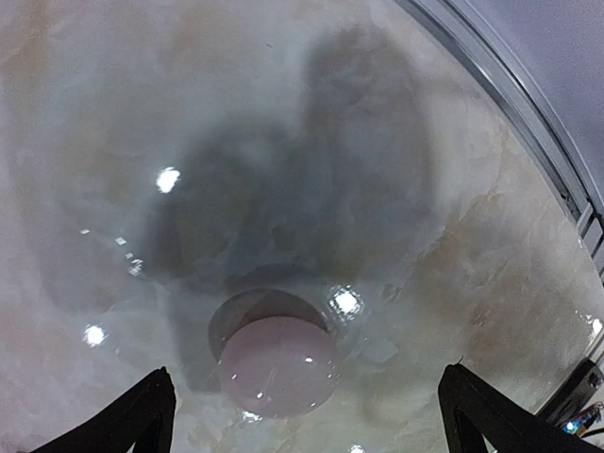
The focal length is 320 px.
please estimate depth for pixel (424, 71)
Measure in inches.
Approximately 4.2 inches
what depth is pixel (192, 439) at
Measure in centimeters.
Approximately 14.0 centimeters
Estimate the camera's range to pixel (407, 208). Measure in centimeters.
Approximately 12.1 centimeters
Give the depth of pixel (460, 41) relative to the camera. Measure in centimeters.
Approximately 10.6 centimeters
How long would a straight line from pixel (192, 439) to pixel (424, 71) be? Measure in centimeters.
Approximately 20.6 centimeters
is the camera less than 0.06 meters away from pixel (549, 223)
No
